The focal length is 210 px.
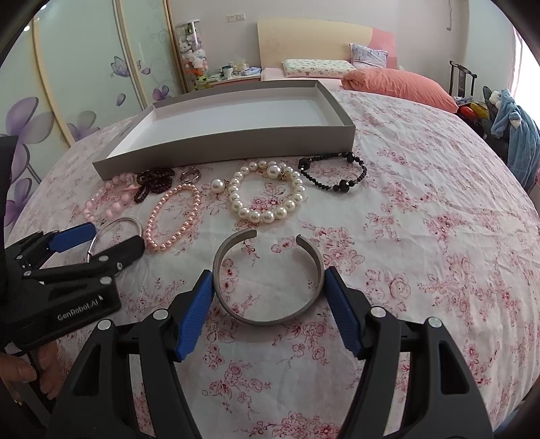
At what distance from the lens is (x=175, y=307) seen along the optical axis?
75mm

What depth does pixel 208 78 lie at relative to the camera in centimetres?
175.2

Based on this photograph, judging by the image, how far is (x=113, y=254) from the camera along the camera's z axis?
0.359 ft

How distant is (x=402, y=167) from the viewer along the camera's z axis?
0.188 metres

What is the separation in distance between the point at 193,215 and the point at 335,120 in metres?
0.203

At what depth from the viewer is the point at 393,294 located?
4.36 inches

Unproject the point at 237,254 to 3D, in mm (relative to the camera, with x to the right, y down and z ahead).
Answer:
(-22, 24, 141)

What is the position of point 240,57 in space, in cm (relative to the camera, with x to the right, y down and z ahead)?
(-30.5, -168.3, 168.1)

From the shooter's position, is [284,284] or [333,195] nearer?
[284,284]

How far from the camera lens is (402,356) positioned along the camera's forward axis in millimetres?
85

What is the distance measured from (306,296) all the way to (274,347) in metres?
0.036

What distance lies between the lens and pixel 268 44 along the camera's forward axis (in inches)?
60.02

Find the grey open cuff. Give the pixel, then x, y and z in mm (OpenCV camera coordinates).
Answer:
[267,280], at (-2, 39, 127)

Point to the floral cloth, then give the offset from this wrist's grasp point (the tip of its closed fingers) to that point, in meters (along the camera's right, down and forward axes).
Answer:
[422,236], offset (0.121, -0.023, 0.005)

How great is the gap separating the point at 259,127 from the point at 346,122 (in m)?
0.114

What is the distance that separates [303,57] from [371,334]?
2303 mm

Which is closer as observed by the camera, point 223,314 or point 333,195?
point 223,314

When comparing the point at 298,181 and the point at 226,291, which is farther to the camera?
the point at 298,181

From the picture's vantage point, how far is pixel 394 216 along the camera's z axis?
0.149 meters
